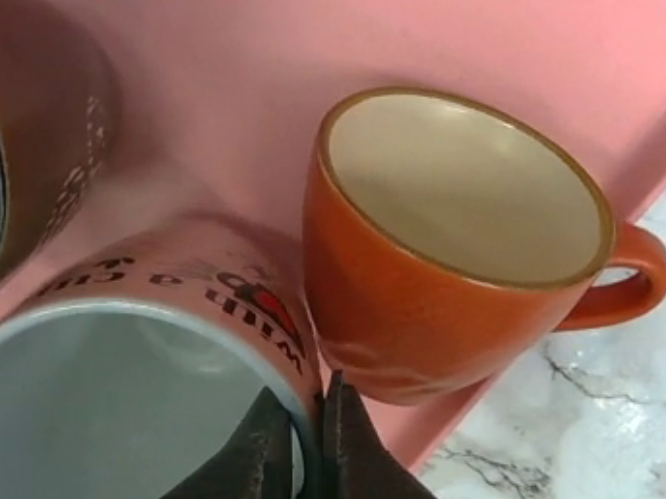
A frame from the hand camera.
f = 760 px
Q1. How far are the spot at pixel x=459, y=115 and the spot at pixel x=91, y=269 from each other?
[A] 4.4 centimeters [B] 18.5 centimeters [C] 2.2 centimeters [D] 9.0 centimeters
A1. D

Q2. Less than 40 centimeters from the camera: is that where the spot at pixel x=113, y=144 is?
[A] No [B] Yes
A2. B

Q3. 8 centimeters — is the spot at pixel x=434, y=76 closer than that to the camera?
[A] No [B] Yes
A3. A

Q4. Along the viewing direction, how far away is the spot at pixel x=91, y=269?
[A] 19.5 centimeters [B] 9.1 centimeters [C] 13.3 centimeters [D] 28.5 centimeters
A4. C

